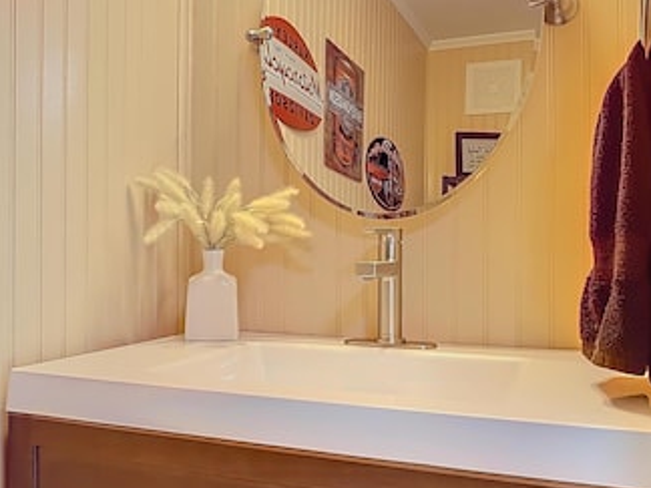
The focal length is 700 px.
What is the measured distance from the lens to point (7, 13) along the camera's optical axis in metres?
1.04

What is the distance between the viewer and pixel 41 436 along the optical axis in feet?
3.27

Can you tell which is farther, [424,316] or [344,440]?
[424,316]

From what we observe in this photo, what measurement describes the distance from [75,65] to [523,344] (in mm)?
920

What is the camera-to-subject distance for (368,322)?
1.38 m

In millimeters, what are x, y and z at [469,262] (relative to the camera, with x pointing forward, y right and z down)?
(1312, 262, 34)

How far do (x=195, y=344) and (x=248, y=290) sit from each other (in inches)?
8.8

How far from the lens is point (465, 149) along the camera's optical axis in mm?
1299

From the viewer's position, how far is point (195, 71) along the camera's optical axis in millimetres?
1527

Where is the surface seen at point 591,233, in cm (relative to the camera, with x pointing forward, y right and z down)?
(92, 34, -1)

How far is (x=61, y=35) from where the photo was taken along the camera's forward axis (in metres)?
1.15

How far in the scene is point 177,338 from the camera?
1360mm

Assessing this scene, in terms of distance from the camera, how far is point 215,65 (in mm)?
1511

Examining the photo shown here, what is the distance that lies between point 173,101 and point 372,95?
0.42m

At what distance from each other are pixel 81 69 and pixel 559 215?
0.87 meters

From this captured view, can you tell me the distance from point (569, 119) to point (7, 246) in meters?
0.95

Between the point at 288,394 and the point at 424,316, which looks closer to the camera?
the point at 288,394

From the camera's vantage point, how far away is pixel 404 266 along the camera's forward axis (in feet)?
4.45

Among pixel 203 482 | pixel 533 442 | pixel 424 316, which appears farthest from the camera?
pixel 424 316

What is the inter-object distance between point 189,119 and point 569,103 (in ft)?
2.51

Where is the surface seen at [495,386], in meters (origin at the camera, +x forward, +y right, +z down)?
(1.14, 0.27, 0.23)

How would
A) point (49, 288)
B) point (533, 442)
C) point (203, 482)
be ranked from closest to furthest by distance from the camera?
point (533, 442) < point (203, 482) < point (49, 288)
